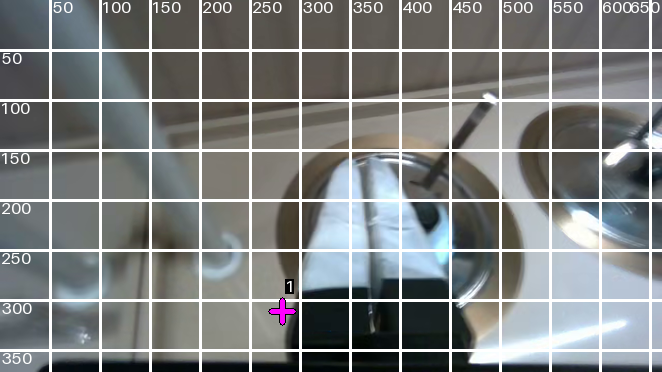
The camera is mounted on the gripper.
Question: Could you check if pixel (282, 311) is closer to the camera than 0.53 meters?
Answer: Yes.

